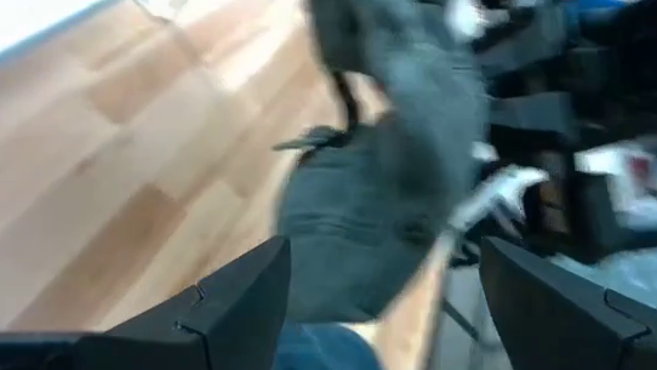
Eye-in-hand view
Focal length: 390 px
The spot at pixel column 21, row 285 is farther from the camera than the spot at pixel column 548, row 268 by 188mm.
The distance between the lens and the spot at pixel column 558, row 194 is 220mm.
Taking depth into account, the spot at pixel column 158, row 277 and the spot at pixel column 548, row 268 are 315mm apart.
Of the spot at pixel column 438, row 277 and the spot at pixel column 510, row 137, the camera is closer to the spot at pixel column 510, row 137.
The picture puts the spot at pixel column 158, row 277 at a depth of 327mm.
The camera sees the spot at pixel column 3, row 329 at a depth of 255mm.
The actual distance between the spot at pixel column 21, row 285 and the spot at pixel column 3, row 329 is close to 27mm.
